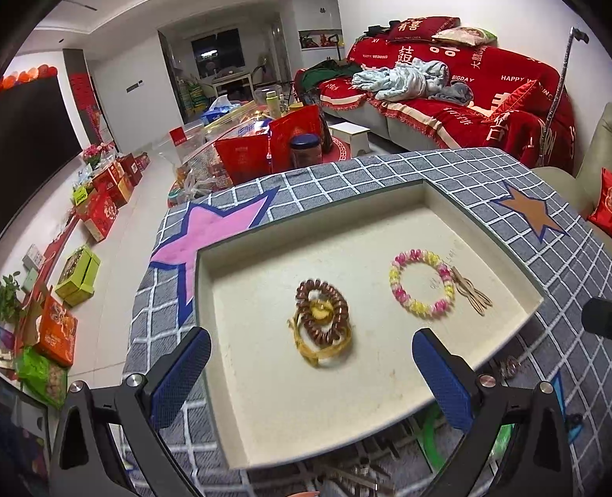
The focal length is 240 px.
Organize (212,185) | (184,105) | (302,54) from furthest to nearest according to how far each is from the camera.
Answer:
(184,105) > (302,54) > (212,185)

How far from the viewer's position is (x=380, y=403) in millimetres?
141

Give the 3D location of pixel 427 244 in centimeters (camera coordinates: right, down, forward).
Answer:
(13.2, -0.5, 23.9)

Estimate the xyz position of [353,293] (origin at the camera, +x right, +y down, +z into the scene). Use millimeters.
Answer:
(43, 40, 211)

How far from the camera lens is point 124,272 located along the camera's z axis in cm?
115.2

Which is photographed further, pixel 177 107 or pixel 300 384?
pixel 177 107

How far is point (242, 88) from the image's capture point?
4471mm

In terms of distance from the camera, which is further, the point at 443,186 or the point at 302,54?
the point at 302,54

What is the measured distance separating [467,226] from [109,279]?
5.558 feet

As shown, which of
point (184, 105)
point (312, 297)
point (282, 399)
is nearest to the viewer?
point (282, 399)

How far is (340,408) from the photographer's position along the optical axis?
5.63 inches

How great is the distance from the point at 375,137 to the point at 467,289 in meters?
1.794

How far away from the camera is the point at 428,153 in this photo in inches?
15.61

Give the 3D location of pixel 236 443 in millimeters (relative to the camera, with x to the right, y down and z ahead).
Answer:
(-50, 135, 122)

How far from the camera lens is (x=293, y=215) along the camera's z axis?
0.252m

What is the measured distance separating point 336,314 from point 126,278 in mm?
1424

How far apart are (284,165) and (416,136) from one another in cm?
90.0

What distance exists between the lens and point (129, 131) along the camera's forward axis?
121.68 inches

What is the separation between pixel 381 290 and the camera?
0.208m

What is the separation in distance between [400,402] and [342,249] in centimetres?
15.9

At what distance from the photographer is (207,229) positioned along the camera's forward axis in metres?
0.322

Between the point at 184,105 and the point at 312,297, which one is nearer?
the point at 312,297

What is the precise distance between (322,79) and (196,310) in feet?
8.769
